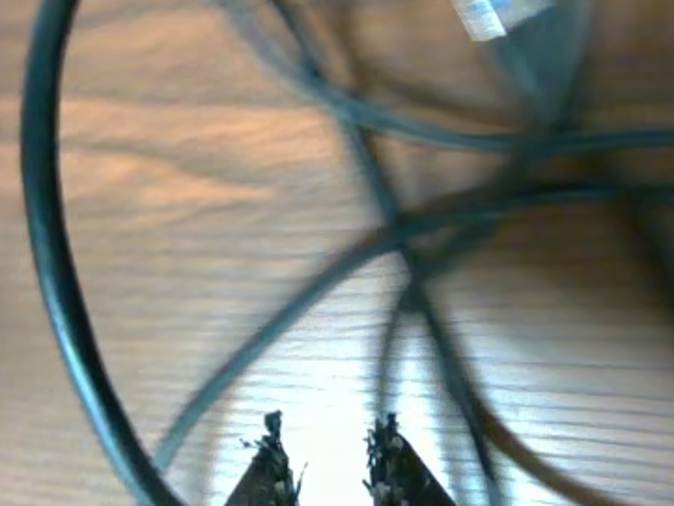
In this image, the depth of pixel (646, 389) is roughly 13.3 centimetres.
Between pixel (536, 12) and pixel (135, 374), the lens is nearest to pixel (536, 12).
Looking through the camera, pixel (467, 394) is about 14.5 centimetres away.
